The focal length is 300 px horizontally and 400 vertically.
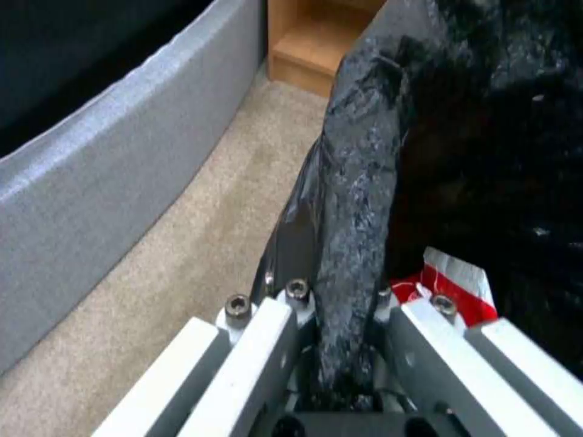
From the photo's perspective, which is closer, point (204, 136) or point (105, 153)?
point (105, 153)

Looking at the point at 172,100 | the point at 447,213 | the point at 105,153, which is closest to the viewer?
the point at 447,213

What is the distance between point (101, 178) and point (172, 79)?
15.5cm

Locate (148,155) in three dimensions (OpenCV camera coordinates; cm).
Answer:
(-22.2, -7.3, 46.3)

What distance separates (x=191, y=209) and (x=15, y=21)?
0.296m

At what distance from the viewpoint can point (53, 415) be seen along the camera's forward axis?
0.372 meters

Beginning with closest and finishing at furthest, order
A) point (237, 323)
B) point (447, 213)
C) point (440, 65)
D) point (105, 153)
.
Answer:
point (237, 323) < point (440, 65) < point (447, 213) < point (105, 153)

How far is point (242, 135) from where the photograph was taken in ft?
2.166

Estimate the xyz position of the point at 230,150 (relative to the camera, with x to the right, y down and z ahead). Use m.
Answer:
(-0.127, -0.107, 0.633)

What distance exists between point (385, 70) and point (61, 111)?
438 mm

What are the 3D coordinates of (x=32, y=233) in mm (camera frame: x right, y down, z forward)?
(-312, 16, 356)

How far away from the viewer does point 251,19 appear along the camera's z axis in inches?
26.35

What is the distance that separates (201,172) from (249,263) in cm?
19.5

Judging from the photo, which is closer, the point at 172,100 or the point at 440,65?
the point at 440,65

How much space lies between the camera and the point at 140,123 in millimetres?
434

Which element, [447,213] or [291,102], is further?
[291,102]

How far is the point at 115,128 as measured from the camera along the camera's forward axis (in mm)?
401

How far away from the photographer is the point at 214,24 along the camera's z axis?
54.9cm

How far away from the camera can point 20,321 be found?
38.1 centimetres

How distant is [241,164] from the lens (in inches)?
24.18

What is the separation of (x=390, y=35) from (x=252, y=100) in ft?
2.115

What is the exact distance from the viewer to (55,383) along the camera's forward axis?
1.280 feet

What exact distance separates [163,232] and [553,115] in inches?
20.43
